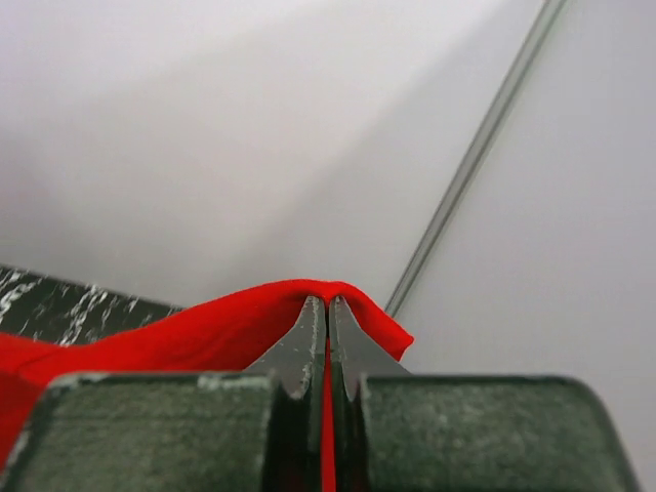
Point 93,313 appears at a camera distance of 0.831 m.
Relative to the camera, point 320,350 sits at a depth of 0.094 m.
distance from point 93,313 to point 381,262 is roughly 0.616 m
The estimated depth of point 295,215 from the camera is 0.807 m.
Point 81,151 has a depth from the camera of 0.723 m.
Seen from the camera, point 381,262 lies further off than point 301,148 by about 0.141 m.
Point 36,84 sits 0.659 m from the camera.
